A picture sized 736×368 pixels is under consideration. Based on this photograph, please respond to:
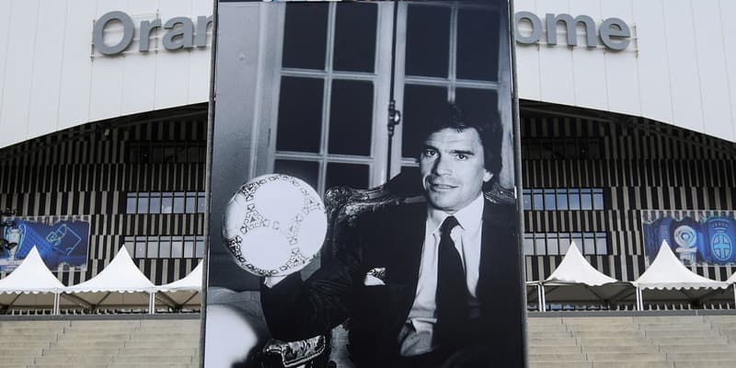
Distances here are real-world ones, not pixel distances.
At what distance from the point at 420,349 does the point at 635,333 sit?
1482 centimetres

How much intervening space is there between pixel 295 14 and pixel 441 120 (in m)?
1.69

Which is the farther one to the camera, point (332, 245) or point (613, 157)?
point (613, 157)

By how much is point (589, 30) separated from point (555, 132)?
5.36 metres

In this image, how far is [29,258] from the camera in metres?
25.7

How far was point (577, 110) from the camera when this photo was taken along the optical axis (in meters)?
30.7

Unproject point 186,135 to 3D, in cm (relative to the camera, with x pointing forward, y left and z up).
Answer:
(3391, 677, 180)

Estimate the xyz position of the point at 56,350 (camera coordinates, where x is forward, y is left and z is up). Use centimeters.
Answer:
(2120, 725, -389)

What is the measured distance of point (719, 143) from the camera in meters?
30.5

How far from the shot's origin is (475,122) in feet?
28.0

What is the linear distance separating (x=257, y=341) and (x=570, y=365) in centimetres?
1289

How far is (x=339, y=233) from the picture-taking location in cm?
828

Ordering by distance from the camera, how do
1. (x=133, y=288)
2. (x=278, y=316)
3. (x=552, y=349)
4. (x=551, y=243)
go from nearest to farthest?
1. (x=278, y=316)
2. (x=552, y=349)
3. (x=133, y=288)
4. (x=551, y=243)

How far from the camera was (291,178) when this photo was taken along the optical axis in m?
8.33

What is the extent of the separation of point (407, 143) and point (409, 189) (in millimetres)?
431

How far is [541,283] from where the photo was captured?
25.1 metres

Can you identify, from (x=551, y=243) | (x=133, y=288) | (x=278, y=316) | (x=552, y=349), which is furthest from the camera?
(x=551, y=243)

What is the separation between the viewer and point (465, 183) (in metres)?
8.48

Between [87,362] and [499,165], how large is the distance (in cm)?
1475

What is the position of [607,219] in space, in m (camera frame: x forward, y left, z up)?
(33.03, -8.69, -1.29)

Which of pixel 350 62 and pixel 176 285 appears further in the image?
pixel 176 285

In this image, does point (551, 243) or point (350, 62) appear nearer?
point (350, 62)

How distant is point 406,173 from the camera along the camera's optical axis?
8.37m
